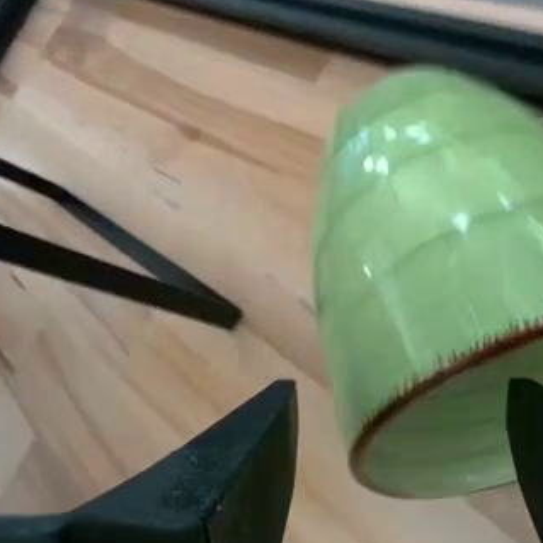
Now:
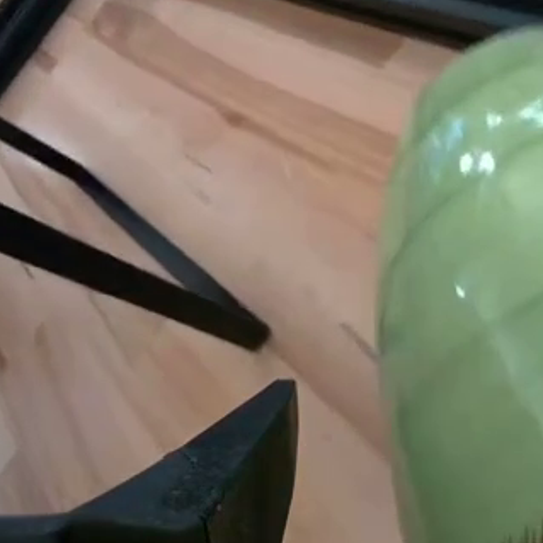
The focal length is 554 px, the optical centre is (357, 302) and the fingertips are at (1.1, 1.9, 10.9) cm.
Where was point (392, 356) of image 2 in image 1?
[326, 312]
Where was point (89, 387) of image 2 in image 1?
[93, 378]
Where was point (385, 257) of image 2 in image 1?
[316, 240]
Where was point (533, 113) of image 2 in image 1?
[417, 133]
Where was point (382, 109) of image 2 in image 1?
[316, 118]
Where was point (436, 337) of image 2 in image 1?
[349, 291]
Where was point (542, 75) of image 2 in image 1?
[425, 105]
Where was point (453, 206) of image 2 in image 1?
[360, 200]
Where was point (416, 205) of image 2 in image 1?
[335, 199]
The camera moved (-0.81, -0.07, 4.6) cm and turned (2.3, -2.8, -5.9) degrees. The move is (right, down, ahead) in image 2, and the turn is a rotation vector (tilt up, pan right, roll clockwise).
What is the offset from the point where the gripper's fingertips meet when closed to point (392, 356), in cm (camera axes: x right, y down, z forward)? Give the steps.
Match in image 1: (326, 312)
Lens distortion: small
Corrected for the turn = (326, 312) rotated by (-2.3, 2.8, 5.9) degrees = (351, 332)
Shift in x = 351 - 392 = -41 px
Pixels from centre = 351 - 357 = -6 px
Depth = (focal length × move right - pixels from centre × move ahead) / shift = (554 × (-0.81) - (-6) × 4.6) / (-41) = (-448.74 - (-27.6)) / (-41) = -421.14 / (-41) = 10.3 cm
Right of the camera = (x - centre x) × depth / focal length = (392 - 357) × 10.3 / 554 = 0.7 cm
Down from the camera = (y - centre y) × depth / focal length = (356 - 302) × 10.3 / 554 = 1.0 cm
From the fingertips = (right, down, depth) - fingertips = (0.7, 1.0, 10.3) - (1.1, 1.9, 10.9) = (-0.4, -0.9, -0.6) cm
Between the fingers? maybe
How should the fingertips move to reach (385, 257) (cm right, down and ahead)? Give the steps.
Match in image 1: (316, 240)
Lens distortion: small
Corrected for the turn = (316, 240) rotated by (-2.3, 2.8, 5.9) degrees = (349, 260)
Shift in x = 349 - 385 = -36 px
Pixels from centre = 349 - 357 = -8 px
Depth = (focal length × move right - pixels from centre × move ahead) / shift = (554 × (-0.81) - (-8) × 4.6) / (-36) = (-448.74 - (-36.8)) / (-36) = -411.94 / (-36) = 11.4 cm
Right of the camera = (x - centre x) × depth / focal length = (385 - 357) × 11.4 / 554 = 0.6 cm
Down from the camera = (y - centre y) × depth / focal length = (257 - 302) × 11.4 / 554 = -0.9 cm
From the fingertips = (right, down, depth) - fingertips = (0.6, -0.9, 11.4) - (1.1, 1.9, 10.9) = (-0.5, -2.8, 0.5) cm
Between the fingers? no
